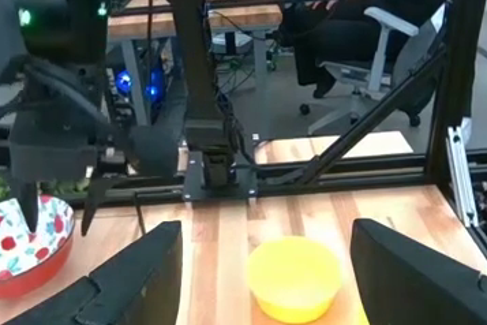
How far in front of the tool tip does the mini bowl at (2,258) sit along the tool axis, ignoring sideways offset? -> Roughly 27 cm
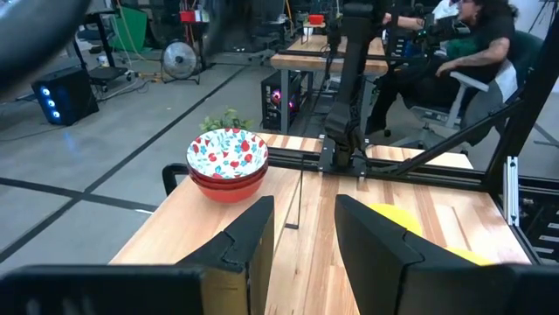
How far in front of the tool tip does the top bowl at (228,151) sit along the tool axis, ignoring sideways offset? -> Roughly 35 cm
